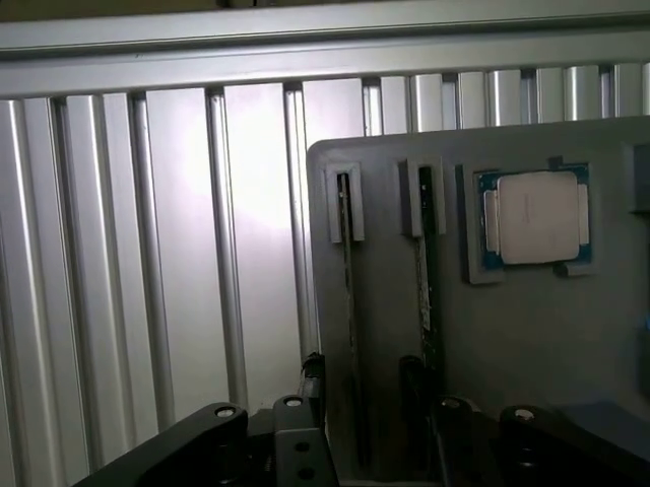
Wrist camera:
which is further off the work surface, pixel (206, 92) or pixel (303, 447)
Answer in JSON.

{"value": "pixel (303, 447)"}

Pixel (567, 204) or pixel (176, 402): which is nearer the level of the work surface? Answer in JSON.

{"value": "pixel (176, 402)"}

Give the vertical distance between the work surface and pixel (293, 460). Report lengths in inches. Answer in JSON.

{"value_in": 5.1}

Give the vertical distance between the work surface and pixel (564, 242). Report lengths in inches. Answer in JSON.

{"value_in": 0.9}

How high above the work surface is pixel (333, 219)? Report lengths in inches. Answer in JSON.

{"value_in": 1.1}

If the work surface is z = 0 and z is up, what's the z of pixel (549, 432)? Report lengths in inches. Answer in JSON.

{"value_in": 4.8}

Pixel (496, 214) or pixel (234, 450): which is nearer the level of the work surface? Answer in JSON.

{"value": "pixel (496, 214)"}

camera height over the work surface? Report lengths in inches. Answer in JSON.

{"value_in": 8.2}

